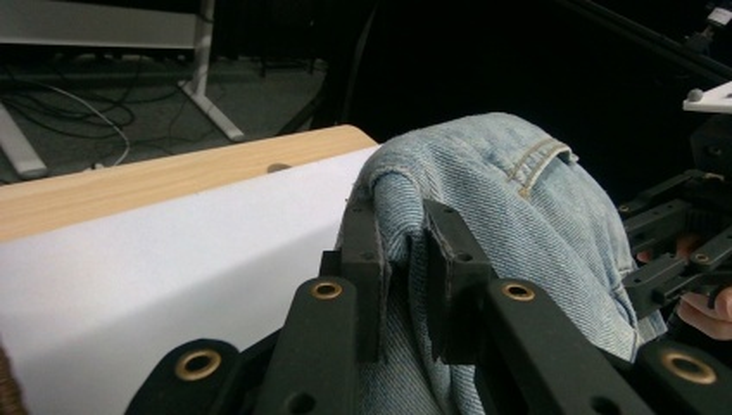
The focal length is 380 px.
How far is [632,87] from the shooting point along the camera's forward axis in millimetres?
1024

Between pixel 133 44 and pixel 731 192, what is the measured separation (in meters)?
1.862

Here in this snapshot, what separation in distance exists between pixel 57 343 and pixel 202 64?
1710 millimetres

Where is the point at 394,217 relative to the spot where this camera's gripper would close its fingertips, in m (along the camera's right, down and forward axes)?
(-0.002, -0.005, -0.017)

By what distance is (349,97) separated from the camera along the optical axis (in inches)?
61.83

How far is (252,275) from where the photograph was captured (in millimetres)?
391

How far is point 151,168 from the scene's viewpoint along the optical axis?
0.479 metres

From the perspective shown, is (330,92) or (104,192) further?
(330,92)

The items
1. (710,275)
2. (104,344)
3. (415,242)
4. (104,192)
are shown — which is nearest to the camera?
(415,242)

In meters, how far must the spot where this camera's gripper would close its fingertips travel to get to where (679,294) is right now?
0.184

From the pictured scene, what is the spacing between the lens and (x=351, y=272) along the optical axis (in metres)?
0.077

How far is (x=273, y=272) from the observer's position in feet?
1.323

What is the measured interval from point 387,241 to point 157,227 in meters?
0.374

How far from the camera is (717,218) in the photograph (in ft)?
0.716

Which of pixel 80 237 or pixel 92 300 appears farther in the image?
pixel 80 237

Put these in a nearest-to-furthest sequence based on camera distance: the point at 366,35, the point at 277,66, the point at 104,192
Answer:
the point at 104,192 → the point at 366,35 → the point at 277,66

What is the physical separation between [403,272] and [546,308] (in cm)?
3.8

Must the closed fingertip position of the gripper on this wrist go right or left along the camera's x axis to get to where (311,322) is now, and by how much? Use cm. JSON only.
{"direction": "left", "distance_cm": 1.9}

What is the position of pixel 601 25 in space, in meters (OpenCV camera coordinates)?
(0.659, -0.511, 1.039)

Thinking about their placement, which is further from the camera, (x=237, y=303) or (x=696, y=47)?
(x=696, y=47)

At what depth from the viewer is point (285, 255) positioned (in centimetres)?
42.8

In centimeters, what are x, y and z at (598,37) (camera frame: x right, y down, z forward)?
(65.7, -48.2, 105.1)

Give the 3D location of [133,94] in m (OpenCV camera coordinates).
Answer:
(-1.044, -0.510, 1.671)

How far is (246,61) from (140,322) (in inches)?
92.29

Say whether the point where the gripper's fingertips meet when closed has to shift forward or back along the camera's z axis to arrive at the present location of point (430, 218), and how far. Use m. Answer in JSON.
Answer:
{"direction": "back", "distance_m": 0.019}

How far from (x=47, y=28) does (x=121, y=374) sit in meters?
1.545

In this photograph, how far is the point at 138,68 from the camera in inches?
71.93
